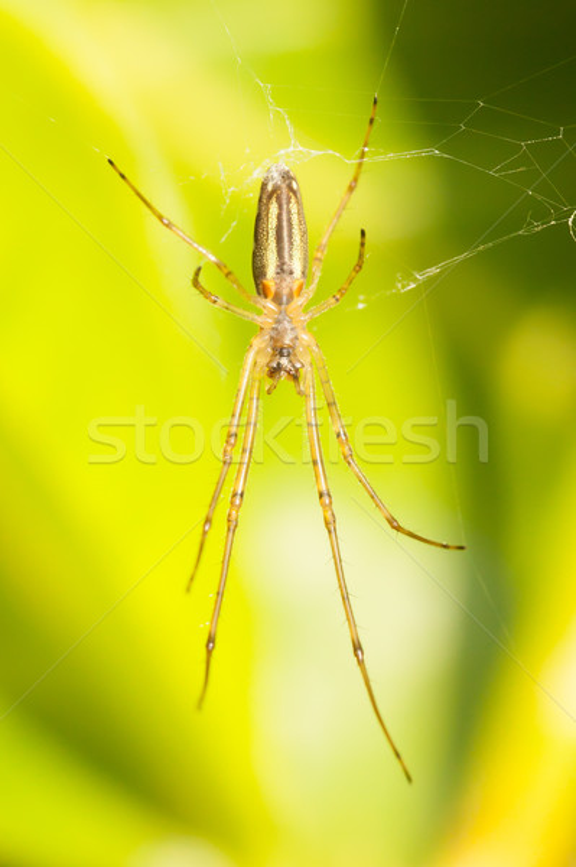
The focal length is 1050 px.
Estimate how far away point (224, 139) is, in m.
0.057
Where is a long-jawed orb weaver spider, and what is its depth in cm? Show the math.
Pixel: (288, 363)
Endpoints: (270, 166), (409, 779)
Size in pixels = √((409 - 270)² + (779 - 166)²) = 629 px
Actual size ≈ 3.4 cm
Distance from the camera = focal length × actual size / size in pixels = 1050 × 3.4 / 629 = 5.7 cm
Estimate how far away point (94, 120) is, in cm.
5.3
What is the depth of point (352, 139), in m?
0.058
